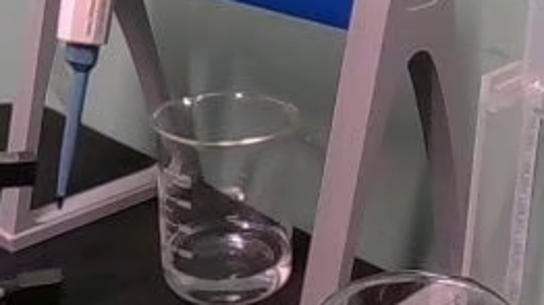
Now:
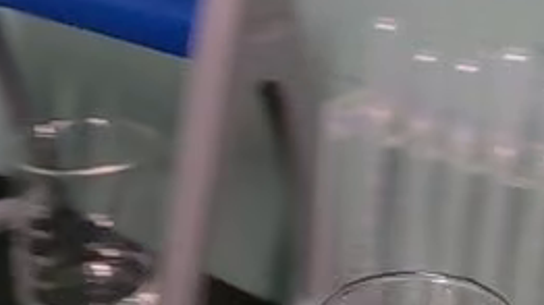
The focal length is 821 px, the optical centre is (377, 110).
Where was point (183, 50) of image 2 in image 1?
[342, 19]
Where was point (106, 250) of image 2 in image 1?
[241, 222]
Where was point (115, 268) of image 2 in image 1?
[248, 240]
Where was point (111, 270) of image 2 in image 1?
[244, 242]
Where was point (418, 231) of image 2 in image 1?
out of view
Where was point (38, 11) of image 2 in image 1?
out of view
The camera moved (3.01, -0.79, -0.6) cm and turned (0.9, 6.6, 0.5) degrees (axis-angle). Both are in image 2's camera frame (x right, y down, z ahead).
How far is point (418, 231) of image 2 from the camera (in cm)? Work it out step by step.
Same point in image 1: out of view, so can't triangulate
Depth ≈ 46.7 cm
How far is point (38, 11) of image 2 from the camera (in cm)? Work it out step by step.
Same point in image 1: out of view, so can't triangulate
Depth ≈ 46.0 cm
